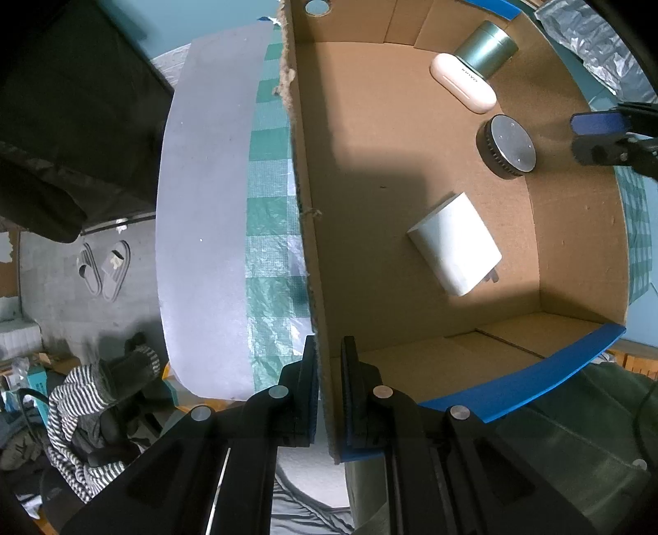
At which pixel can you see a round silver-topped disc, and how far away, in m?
(508,146), 0.154 m

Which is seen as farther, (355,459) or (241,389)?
(241,389)

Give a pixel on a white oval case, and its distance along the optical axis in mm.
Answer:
(463,82), 157 mm

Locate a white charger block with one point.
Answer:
(457,243)

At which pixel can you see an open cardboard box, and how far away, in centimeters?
[370,136], 17.9 centimeters

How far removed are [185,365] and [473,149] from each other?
1.040 ft

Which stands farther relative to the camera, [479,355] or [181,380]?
[181,380]

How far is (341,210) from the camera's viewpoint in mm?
179

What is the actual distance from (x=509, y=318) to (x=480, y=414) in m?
0.151

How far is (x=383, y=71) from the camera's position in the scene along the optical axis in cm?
17.7

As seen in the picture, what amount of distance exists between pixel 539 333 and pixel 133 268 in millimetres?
1241

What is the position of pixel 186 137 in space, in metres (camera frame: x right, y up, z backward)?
(-0.126, 0.124, -0.174)

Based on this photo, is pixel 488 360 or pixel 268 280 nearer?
pixel 488 360

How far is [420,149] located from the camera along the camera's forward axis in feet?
0.591

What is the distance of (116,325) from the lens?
864 millimetres

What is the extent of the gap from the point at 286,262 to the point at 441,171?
0.146 m

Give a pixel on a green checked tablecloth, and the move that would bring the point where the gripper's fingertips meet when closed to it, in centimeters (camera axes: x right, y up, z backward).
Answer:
(267,231), offset (-4.3, 6.8, -4.9)

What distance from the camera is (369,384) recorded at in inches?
3.43

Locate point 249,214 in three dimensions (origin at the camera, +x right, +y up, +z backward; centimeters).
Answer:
(-5.8, 4.6, -17.8)

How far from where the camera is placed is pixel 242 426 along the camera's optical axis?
6.2cm

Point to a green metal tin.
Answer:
[487,50]

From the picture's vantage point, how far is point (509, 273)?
18.6cm

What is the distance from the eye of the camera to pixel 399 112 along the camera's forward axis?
0.586 ft
